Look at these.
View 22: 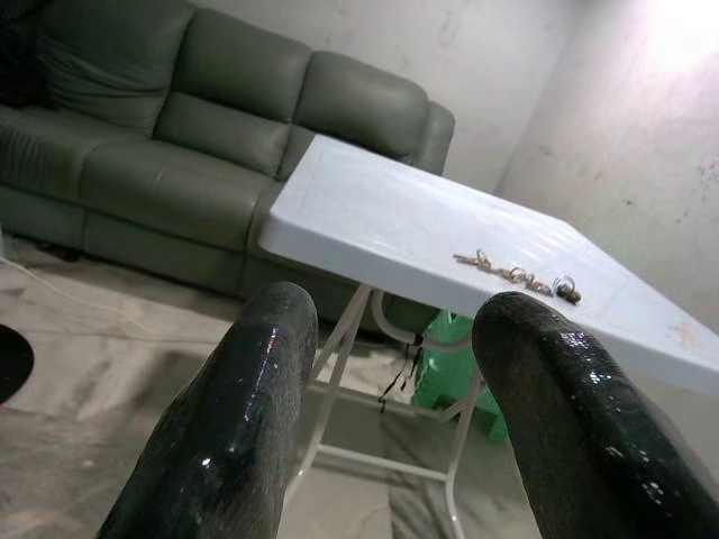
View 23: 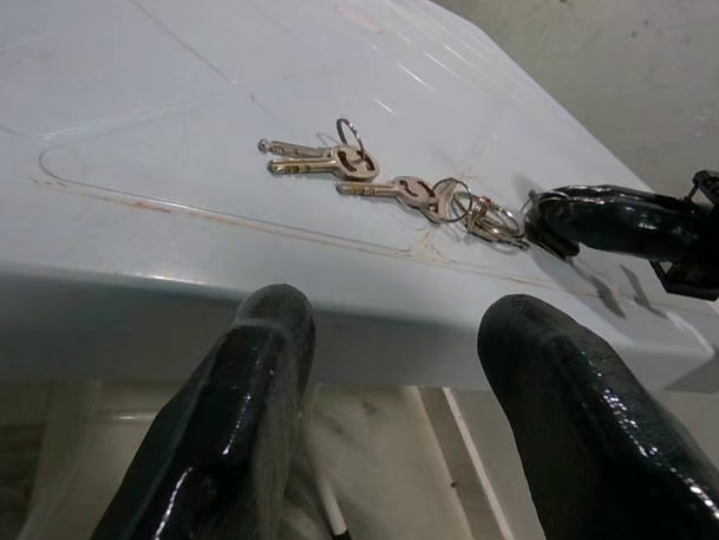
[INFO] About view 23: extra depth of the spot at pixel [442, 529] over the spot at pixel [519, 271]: 0.68 m
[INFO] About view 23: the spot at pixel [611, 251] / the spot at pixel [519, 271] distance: 0.07 m
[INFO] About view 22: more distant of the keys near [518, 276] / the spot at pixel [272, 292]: the keys near [518, 276]
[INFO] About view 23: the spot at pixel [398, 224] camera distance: 0.20 m
